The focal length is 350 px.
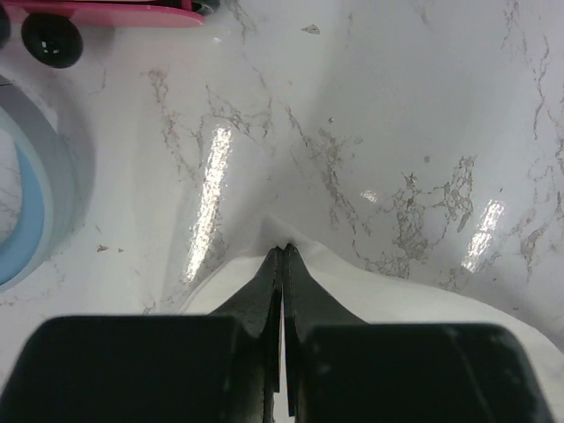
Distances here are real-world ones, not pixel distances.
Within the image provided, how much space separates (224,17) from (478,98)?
188mm

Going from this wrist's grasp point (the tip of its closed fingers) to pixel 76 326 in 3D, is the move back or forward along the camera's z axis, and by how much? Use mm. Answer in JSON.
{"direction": "back", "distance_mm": 115}

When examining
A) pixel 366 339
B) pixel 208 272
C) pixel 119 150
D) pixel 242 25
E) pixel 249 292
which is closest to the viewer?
pixel 366 339

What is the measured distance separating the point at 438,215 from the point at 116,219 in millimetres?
259

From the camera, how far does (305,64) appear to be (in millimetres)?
241

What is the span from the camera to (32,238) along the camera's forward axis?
0.775 ft

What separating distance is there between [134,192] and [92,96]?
0.07m

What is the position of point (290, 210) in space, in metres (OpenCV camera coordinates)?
(0.003, -0.002, 0.275)

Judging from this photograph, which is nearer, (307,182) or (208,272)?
(307,182)

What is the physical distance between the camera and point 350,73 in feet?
0.80

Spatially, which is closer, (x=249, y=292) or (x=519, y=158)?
(x=249, y=292)

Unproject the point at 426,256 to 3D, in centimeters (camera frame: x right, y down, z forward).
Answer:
(11.6, 3.6, 28.8)

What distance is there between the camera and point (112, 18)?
0.20 metres

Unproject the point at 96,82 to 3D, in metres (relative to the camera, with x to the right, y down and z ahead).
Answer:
(-0.136, -0.093, 0.244)

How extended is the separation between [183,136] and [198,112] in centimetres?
2.1

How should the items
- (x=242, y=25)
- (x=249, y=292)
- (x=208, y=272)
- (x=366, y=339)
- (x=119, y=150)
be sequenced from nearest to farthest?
(x=366, y=339)
(x=249, y=292)
(x=242, y=25)
(x=119, y=150)
(x=208, y=272)

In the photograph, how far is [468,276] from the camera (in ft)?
0.96

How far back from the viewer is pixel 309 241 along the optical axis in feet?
0.93

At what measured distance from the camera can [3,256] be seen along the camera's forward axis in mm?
244

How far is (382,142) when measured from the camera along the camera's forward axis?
0.26m

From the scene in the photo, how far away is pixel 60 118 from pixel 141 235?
0.343 ft

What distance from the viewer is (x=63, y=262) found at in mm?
289

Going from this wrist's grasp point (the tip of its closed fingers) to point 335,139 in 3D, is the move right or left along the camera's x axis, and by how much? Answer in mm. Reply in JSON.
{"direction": "right", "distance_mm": 38}

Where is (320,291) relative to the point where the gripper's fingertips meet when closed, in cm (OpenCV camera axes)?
(1.1, 0.3, -5.3)

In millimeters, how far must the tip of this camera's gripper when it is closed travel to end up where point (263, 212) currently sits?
129

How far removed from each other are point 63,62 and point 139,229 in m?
0.13

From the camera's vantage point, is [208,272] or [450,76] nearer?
[450,76]
